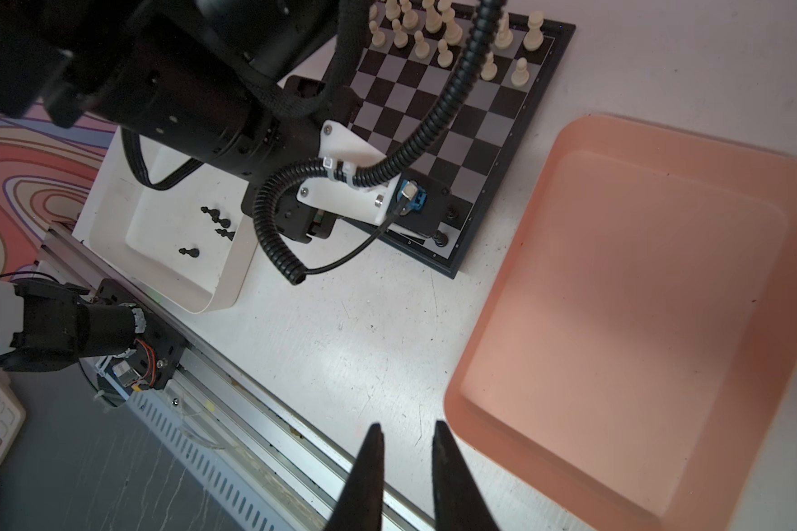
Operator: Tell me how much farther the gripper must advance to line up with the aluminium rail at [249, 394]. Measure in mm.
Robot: 204 mm
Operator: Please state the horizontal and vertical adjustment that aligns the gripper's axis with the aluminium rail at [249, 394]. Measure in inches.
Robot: 7.3 in to the left / 8.2 in down
